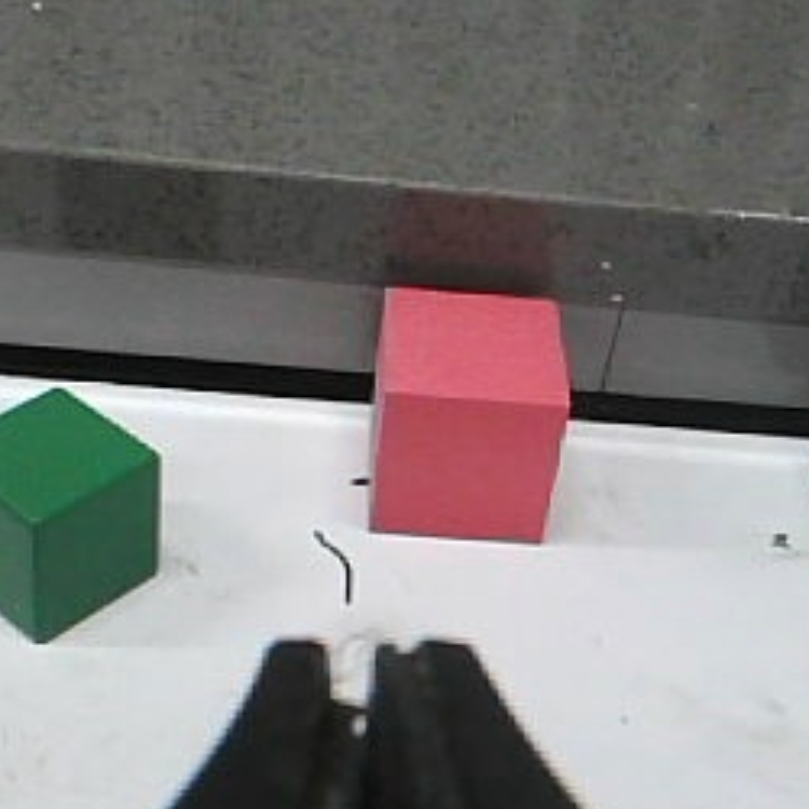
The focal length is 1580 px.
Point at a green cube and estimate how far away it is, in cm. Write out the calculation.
Pixel: (50, 496)
Endpoints: (4, 412), (101, 606)
Size in pixels = √((101 - 4)² + (606 - 412)²) = 217 px
Physical size ≈ 6.6 cm
Depth = focal length · physical size / size in pixels = 1580 · 6.6 / 217 = 48.1 cm
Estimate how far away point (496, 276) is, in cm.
55.0
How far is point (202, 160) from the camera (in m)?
0.53
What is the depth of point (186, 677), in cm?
47.2
